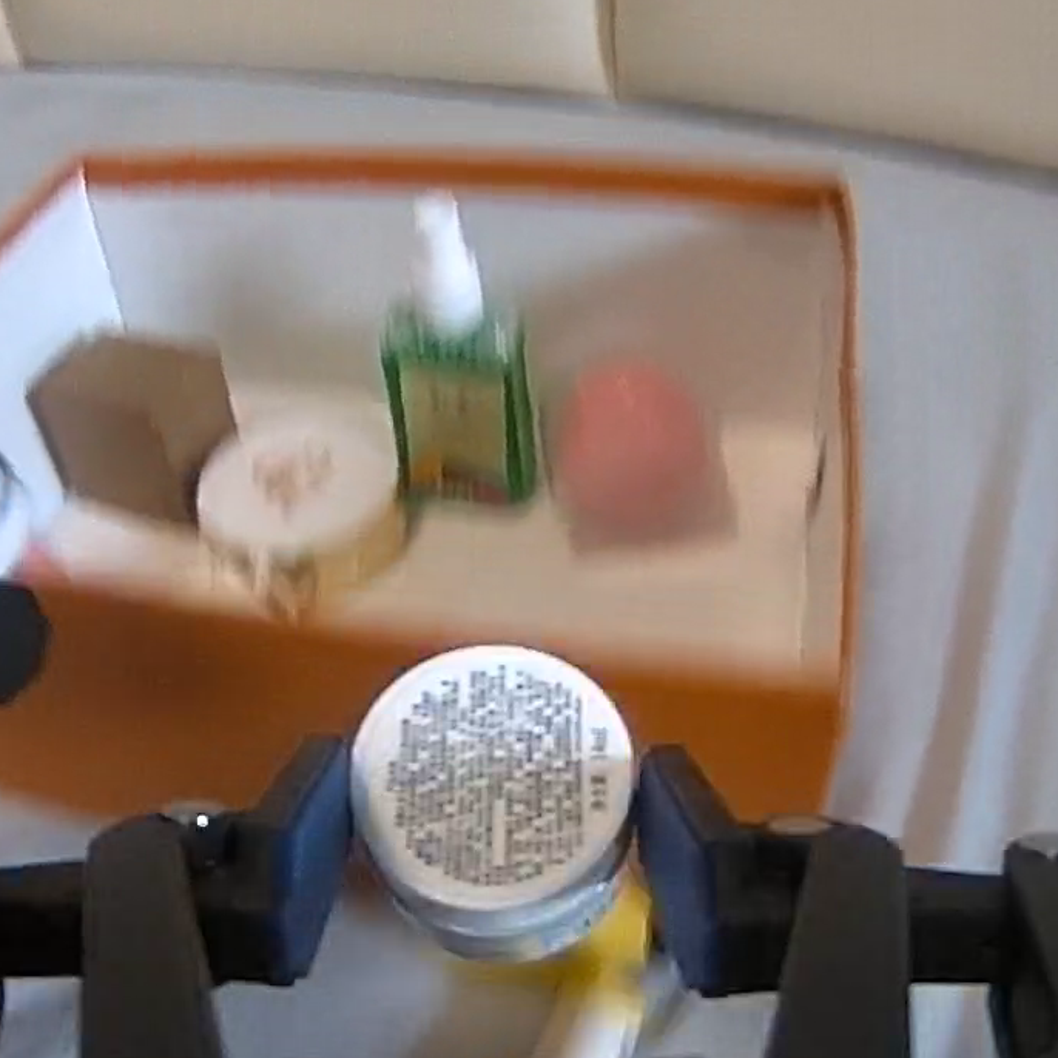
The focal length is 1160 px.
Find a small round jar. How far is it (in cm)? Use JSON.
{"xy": [495, 784], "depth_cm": 13.5}
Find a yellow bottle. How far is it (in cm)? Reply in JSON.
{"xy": [596, 984], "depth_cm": 26.5}
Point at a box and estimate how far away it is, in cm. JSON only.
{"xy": [158, 696], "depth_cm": 26.7}
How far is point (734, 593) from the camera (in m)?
0.376
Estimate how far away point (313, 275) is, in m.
0.429
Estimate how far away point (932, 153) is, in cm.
62.0
